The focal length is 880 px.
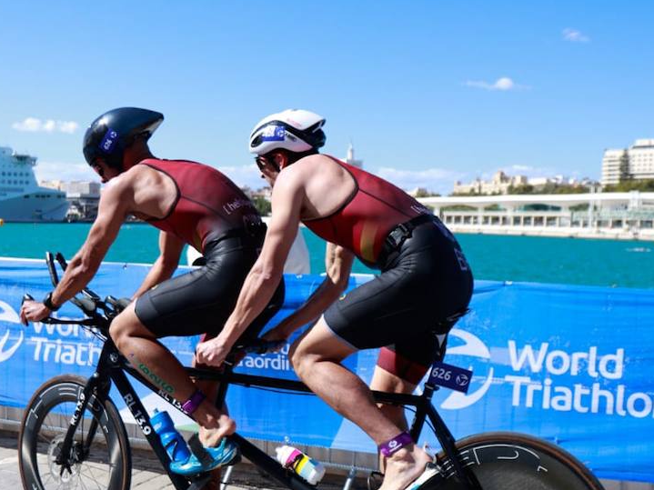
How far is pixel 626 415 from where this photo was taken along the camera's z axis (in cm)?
483

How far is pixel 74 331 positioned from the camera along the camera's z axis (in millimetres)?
6196

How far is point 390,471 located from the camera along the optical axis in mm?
3488

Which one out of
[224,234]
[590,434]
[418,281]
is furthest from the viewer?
[590,434]

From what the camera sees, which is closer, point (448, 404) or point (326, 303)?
point (326, 303)

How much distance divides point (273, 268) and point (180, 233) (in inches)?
32.3

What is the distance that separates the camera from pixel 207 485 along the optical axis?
4110 mm

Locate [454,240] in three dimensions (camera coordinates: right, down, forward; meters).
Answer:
(0.50, -0.02, 3.49)

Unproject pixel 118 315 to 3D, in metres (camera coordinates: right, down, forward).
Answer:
(-0.99, 0.33, 4.18)

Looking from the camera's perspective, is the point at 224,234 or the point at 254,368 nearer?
the point at 224,234

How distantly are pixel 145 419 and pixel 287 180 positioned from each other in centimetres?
156

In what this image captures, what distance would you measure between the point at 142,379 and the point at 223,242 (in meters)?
0.84

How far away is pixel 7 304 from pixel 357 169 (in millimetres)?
3939

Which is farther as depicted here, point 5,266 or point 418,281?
point 5,266

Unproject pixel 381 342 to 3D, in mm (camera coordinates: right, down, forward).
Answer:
(212, 378, 3414)

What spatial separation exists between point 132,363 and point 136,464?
237 cm

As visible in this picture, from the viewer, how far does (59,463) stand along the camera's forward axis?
15.2ft

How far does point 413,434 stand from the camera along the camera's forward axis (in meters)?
3.56

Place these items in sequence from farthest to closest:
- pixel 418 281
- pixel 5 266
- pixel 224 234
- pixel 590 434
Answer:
pixel 5 266, pixel 590 434, pixel 224 234, pixel 418 281

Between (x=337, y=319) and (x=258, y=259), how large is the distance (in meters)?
0.46

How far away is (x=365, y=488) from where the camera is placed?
5.72m

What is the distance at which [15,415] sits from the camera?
6.75 m

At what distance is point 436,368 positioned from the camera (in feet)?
11.4
